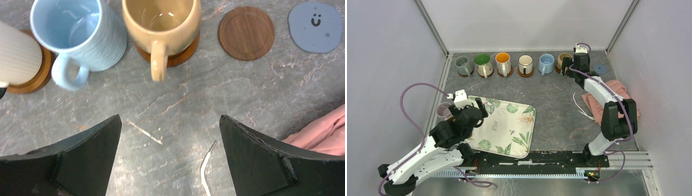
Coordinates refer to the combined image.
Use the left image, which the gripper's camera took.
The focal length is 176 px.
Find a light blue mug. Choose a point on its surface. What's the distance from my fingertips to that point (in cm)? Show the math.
Where the fingertips would meet: pixel (169, 118), depth ≈ 15.0 cm
Light blue mug: pixel (77, 32), depth ≈ 29.1 cm
Ahead = object depth − fingertip depth = 29.1 − 15.0 = 14.1 cm
Right of the fingertips ≈ -15.5 cm
Down from the fingertips ≈ -12.6 cm
Total distance = √(ahead² + right² + down²) = √(14.1² + (-15.5)² + (-12.6)²) = 24.5 cm
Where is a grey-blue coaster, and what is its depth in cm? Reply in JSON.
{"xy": [315, 26], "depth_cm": 28.1}
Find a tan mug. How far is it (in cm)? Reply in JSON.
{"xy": [163, 20], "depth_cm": 28.4}
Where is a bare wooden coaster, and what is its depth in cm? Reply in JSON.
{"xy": [246, 32], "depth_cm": 28.2}
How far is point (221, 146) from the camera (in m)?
0.28
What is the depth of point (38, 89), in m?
0.29
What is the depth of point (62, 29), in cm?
26.7
